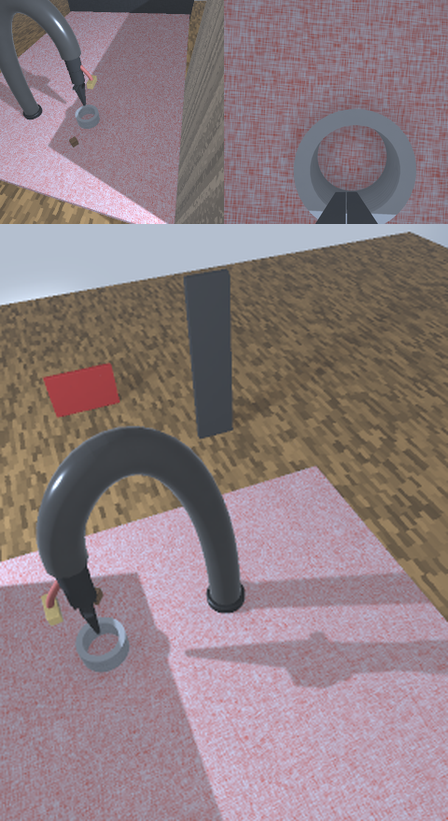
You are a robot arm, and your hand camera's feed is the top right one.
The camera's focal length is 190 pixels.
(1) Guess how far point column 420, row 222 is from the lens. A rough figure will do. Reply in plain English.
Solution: Depth: 8 inches.
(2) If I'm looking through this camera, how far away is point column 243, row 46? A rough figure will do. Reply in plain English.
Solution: Roughly 8 inches from the viewpoint.
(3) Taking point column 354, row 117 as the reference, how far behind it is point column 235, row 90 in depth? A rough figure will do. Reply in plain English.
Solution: Roughly 2 inches.
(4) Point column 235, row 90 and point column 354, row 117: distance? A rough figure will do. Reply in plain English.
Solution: approx 5 inches
